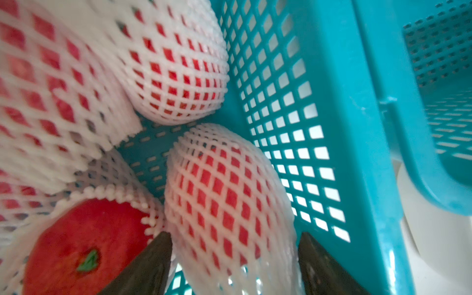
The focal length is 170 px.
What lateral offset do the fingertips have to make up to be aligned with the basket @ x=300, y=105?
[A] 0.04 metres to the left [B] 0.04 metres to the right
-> B
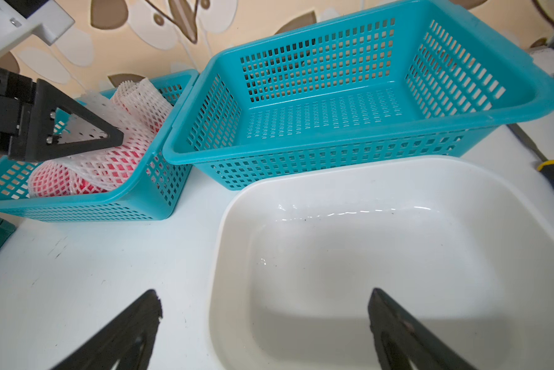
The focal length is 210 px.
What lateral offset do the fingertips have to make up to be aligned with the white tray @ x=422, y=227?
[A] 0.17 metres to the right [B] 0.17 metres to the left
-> A
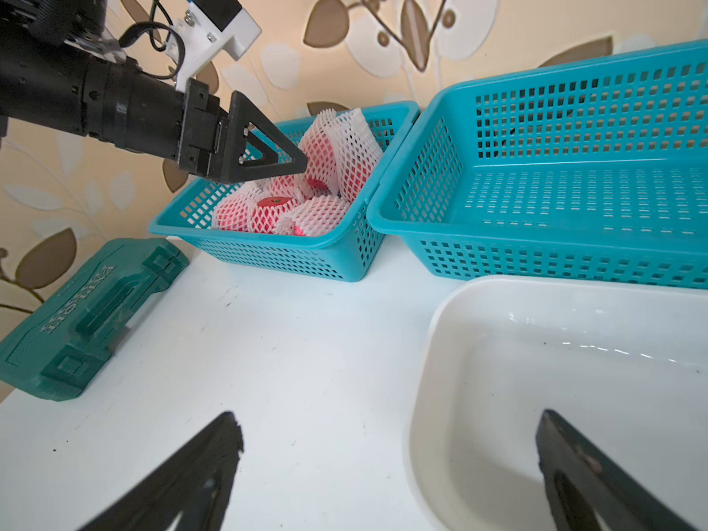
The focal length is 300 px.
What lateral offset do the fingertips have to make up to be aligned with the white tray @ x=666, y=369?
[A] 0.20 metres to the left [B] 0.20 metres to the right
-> B
